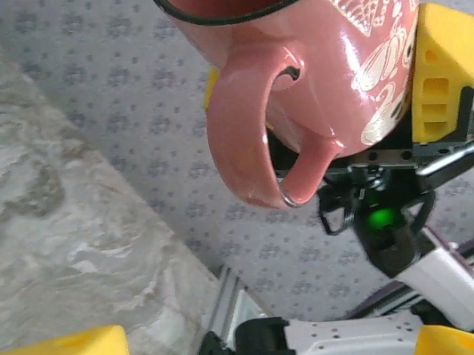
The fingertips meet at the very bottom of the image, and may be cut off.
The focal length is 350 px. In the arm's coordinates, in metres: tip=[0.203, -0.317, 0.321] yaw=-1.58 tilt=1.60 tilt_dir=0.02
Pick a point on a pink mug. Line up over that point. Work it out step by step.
Pink mug: pixel (316, 68)
Going straight down, the gripper lands: below the picture
Error right in the picture: about -0.042 m
Error up in the picture: about 0.052 m
Picture right, in the arm's axes = (cos(yaw), sin(yaw)) = (cos(-1.58), sin(-1.58)) = (-0.009, -1.000)
Picture up, in the arm's axes = (-sin(yaw), cos(yaw)) = (1.000, -0.009)
Move = error right * picture right + error up * picture up = -0.042 * (-0.009, -1.000) + 0.052 * (1.000, -0.009) = (0.052, 0.042) m
Goal = tip + move = (0.203, -0.317) + (0.052, 0.042) = (0.255, -0.275) m
Distance to move = sqrt(0.052^2 + 0.042^2) = 0.067 m
Lined up before moving (within 0.02 m)? 0.067 >= 0.02, so no
